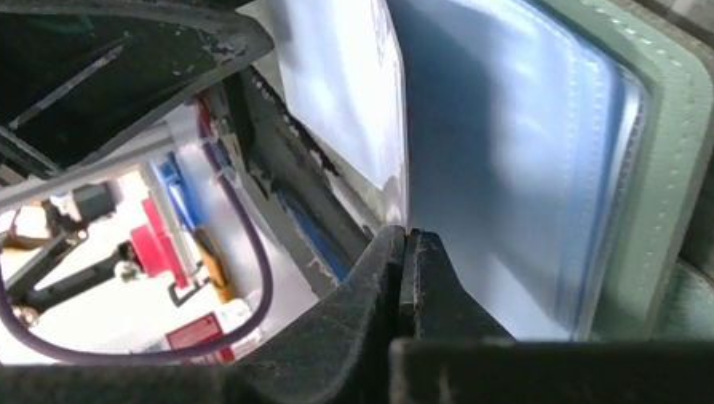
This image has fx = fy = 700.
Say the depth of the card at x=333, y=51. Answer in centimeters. 18.5
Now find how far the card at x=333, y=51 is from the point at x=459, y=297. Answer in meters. 0.102
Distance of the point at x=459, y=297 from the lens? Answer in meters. 0.100
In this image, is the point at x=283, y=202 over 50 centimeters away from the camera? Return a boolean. False
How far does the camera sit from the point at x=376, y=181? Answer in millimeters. 197
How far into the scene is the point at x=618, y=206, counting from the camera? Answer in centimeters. 10.5
